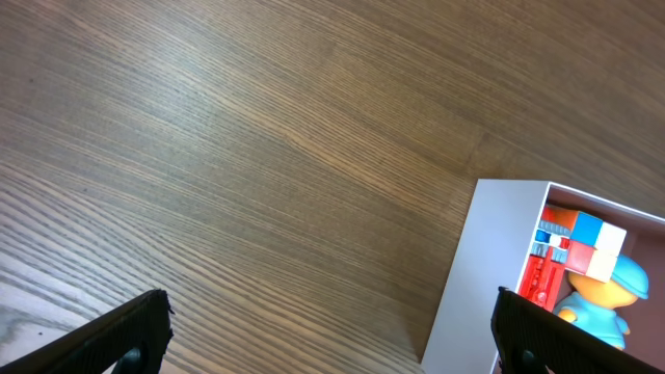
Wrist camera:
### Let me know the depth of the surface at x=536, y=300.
approximately 261 millimetres

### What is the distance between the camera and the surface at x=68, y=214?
approximately 280 millimetres

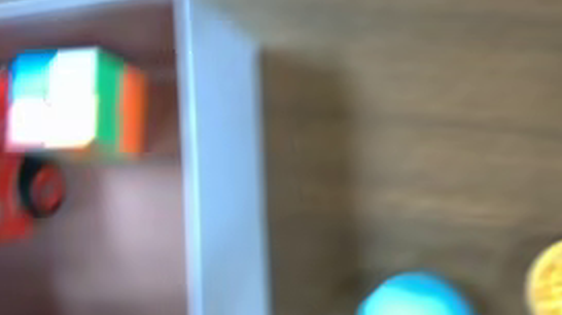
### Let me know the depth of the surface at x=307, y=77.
approximately 394 millimetres

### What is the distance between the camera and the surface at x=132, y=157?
approximately 418 millimetres

